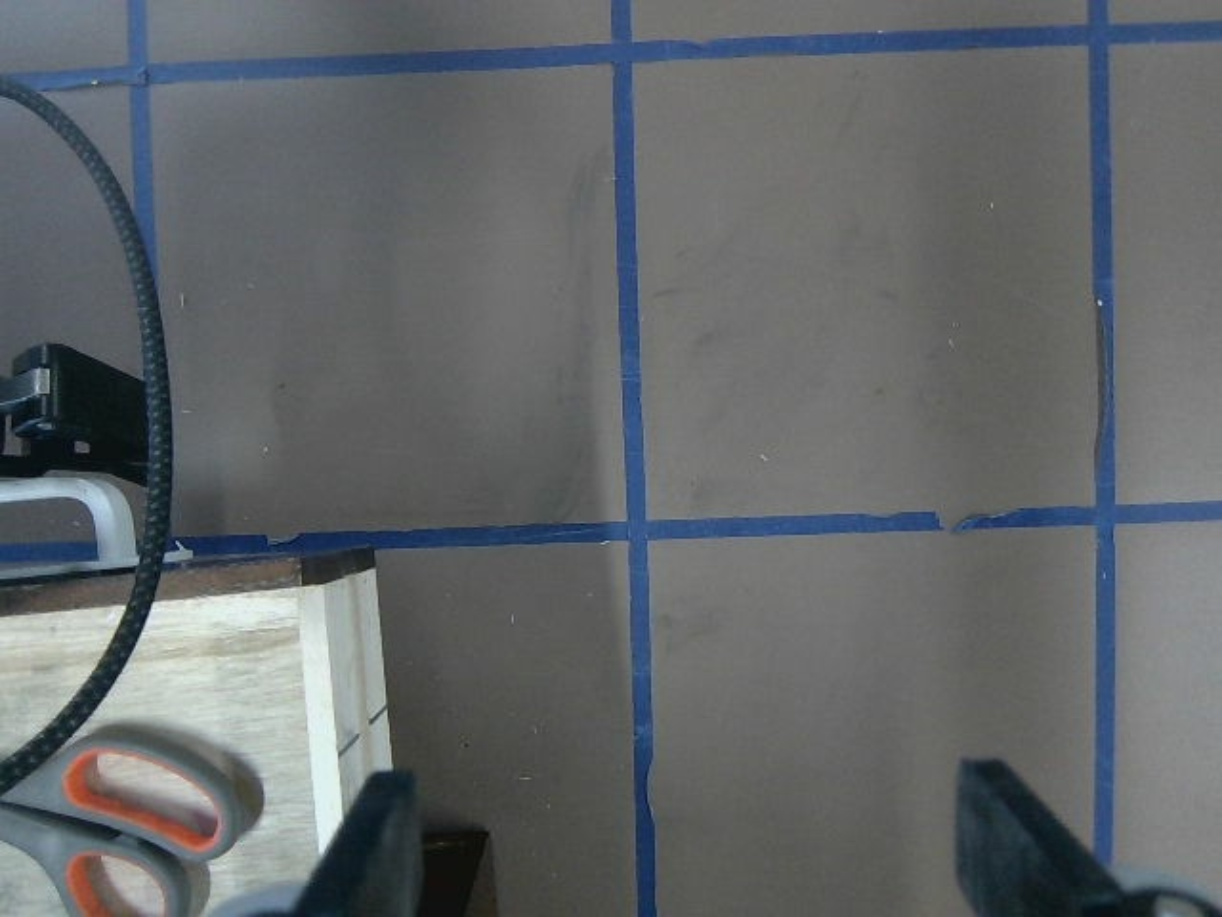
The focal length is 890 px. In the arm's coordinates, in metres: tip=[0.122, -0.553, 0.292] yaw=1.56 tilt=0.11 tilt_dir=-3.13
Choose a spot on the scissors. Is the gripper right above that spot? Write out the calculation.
Scissors: at (79, 820)
Spot straight below the gripper: (646, 578)
Offset right in the image ≈ -0.220 m
Offset up in the image ≈ -0.073 m
Image right, in the arm's axes = (cos(yaw), sin(yaw)) = (cos(1.56), sin(1.56)) = (0.011, 1.000)
Image up, in the arm's axes = (-sin(yaw), cos(yaw)) = (-1.000, 0.011)
Move = offset right × image right + offset up × image up = -0.220 × (0.011, 1.000) + (-0.073) × (-1.000, 0.011) = (0.071, -0.221) m
New position = tip + move = (0.122, -0.553) + (0.071, -0.221) = (0.193, -0.774) m
Distance to move = √(0.071² + (-0.221)²) = 0.232 m
Lined up (within 0.02 m)? 0.232 ≥ 0.02, so no
